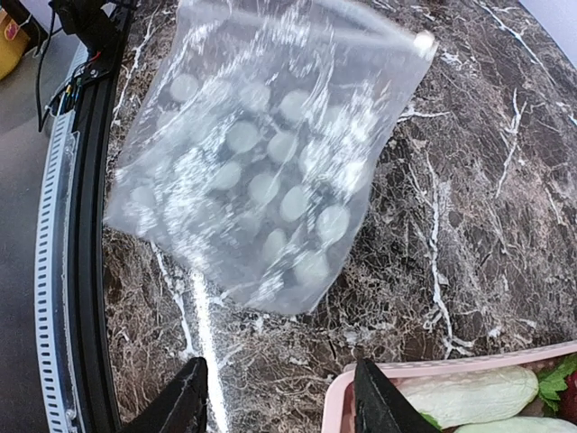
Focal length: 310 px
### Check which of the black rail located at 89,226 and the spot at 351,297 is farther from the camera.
The black rail located at 89,226.

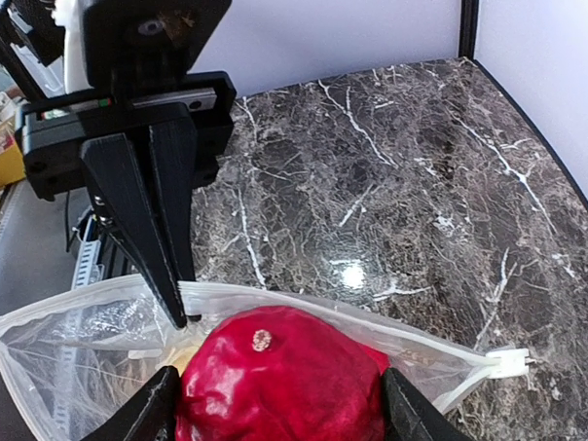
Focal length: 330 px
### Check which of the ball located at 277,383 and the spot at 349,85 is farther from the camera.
The spot at 349,85.

